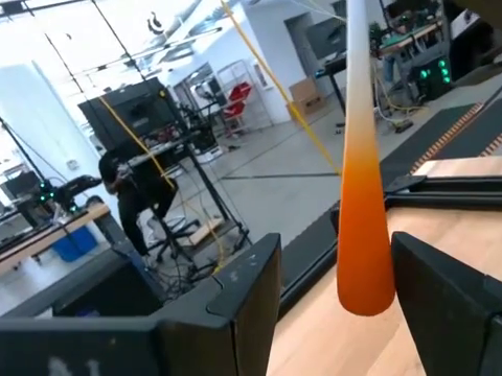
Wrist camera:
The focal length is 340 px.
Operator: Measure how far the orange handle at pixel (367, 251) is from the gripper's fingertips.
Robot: 0.5 inches
